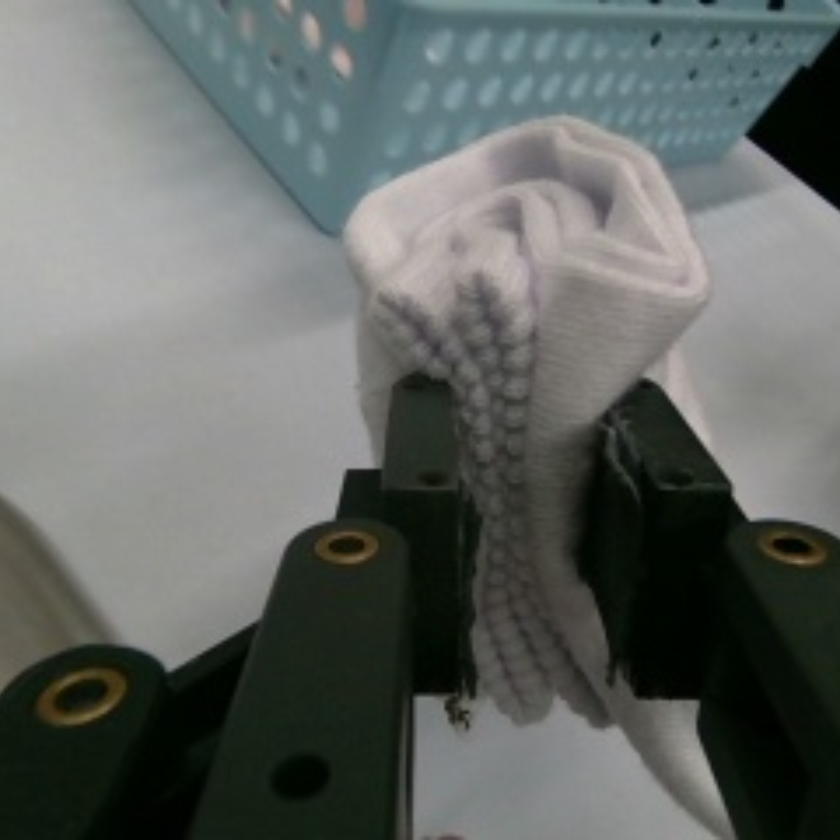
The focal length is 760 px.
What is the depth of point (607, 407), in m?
0.096
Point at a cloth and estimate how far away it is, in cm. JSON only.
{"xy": [523, 253], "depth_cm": 9.6}
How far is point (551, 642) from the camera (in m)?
0.108
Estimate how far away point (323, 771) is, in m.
0.048
